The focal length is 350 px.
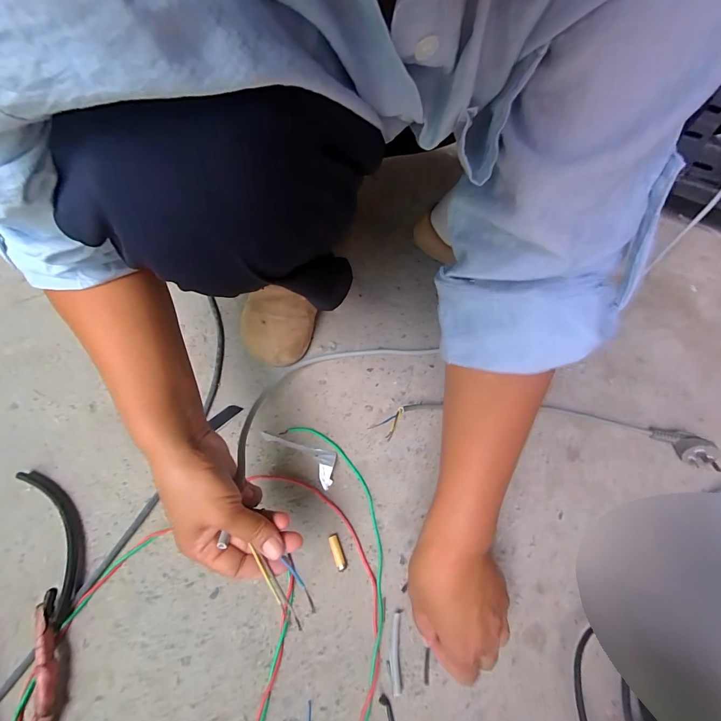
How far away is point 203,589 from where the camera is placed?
0.34 m

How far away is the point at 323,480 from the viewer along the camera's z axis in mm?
399

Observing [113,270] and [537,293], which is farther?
[113,270]

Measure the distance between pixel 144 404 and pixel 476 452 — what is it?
0.25 meters

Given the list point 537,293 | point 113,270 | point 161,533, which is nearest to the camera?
point 537,293

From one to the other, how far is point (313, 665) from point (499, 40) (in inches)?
18.55

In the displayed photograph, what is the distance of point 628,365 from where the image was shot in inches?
19.21

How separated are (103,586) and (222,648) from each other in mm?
133

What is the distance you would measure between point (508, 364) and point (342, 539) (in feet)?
0.86

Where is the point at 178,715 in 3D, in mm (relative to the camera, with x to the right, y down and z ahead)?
(-156, 303, 298)

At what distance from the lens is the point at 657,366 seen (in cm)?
48.9

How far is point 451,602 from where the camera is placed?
0.844ft

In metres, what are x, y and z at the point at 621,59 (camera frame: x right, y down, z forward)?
(0.106, -0.123, 0.142)

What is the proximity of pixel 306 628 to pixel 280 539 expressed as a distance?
0.12 m

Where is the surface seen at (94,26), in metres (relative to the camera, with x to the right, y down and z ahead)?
(-0.072, -0.090, 0.094)

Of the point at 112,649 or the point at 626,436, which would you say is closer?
the point at 112,649

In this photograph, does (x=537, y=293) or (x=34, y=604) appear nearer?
(x=537, y=293)

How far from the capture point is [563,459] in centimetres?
42.0

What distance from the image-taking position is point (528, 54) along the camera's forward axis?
166 mm

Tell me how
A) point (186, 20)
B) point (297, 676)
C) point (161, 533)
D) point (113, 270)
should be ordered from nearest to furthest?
1. point (186, 20)
2. point (113, 270)
3. point (297, 676)
4. point (161, 533)

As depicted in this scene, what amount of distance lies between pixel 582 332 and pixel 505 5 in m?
0.17

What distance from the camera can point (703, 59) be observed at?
0.438 feet

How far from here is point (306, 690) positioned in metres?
0.31
